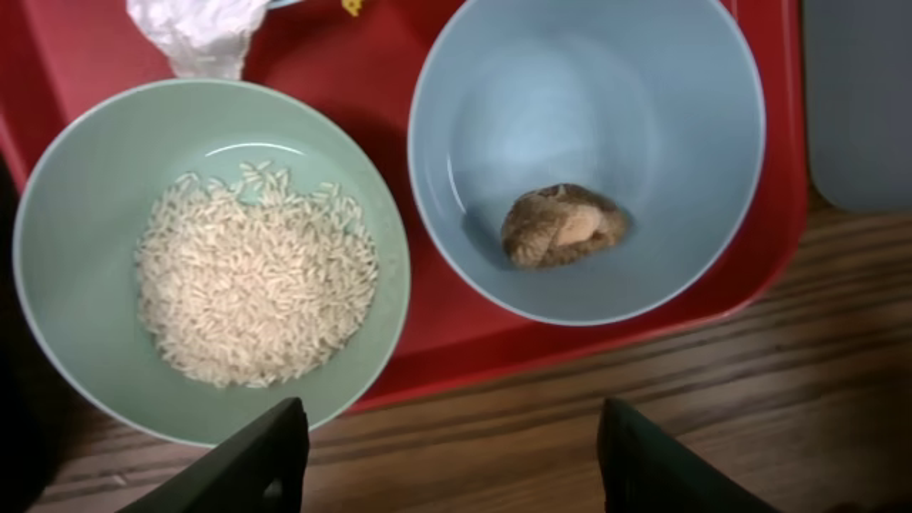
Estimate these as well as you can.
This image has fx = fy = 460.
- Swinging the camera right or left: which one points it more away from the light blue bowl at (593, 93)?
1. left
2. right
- 1.
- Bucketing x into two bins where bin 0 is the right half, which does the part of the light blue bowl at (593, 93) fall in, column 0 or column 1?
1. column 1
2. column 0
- 2.
